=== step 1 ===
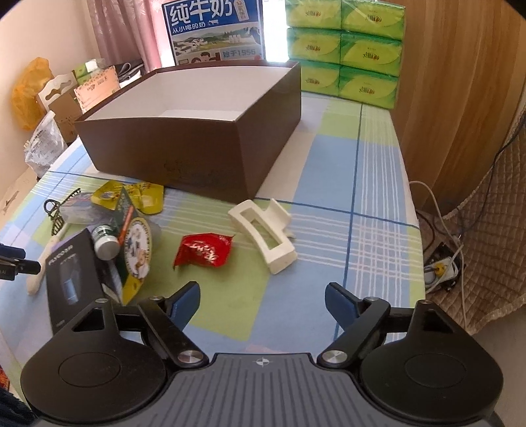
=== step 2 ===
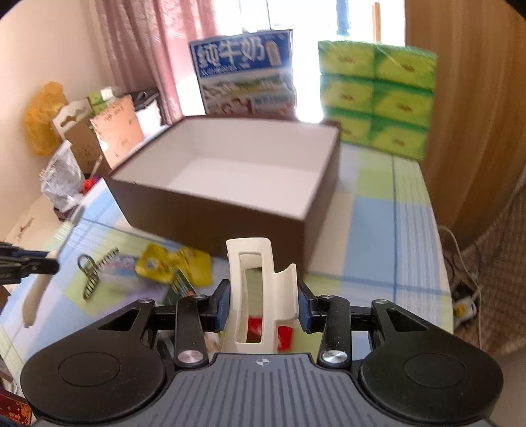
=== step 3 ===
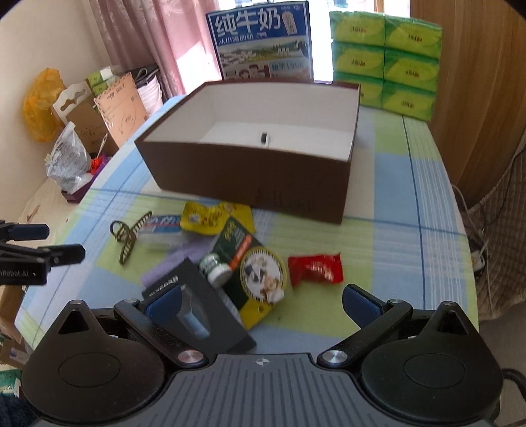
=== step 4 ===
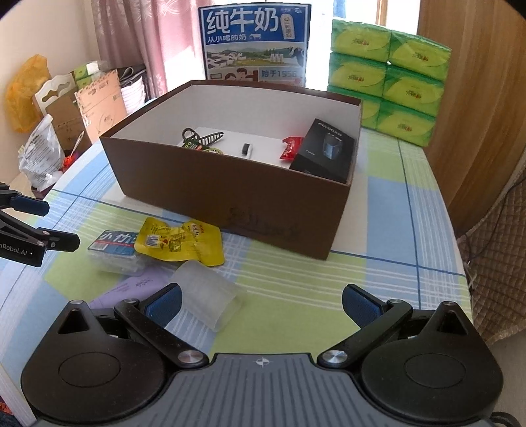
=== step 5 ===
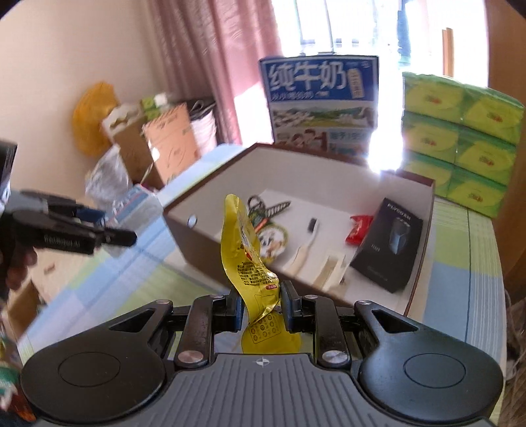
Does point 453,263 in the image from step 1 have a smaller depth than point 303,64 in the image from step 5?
no
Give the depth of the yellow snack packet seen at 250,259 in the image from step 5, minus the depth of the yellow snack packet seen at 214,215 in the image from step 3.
-24.6 cm
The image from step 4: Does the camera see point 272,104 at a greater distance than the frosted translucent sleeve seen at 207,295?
yes
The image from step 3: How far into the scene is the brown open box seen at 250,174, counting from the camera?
33.1 cm
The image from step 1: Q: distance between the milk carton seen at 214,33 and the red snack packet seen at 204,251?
50.7 cm
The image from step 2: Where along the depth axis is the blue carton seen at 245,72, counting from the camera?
46.4 cm
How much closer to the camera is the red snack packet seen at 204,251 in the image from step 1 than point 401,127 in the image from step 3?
23.0 cm
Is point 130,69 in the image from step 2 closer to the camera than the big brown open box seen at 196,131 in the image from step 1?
no
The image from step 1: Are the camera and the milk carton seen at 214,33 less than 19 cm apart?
no
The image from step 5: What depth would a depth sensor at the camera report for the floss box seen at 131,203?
24.6 cm
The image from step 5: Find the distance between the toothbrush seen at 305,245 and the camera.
40.8 cm
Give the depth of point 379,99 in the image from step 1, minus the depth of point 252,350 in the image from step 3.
18.6 cm
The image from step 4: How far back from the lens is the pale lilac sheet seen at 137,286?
25.4 cm
